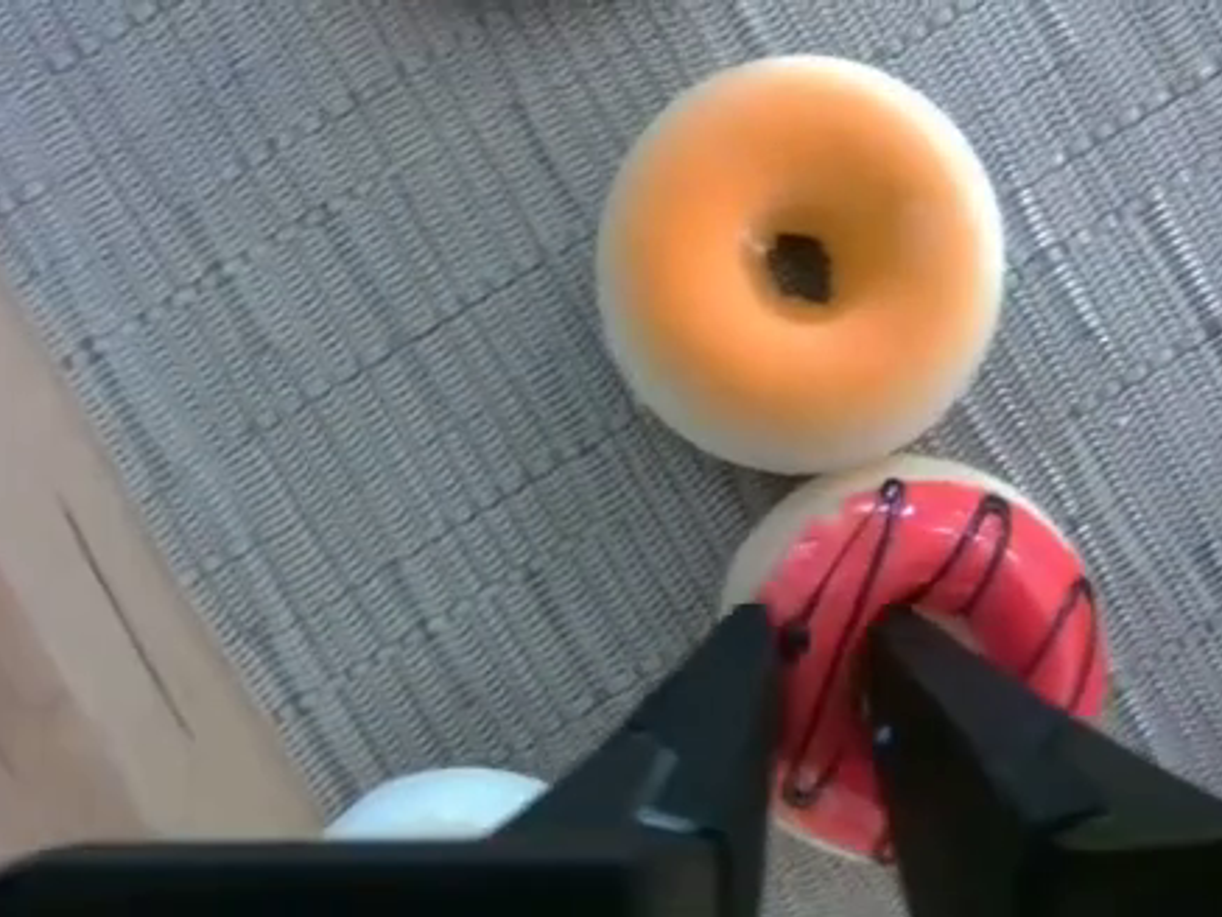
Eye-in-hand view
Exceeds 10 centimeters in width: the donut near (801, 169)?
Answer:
nope
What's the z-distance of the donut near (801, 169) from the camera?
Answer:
9 centimeters
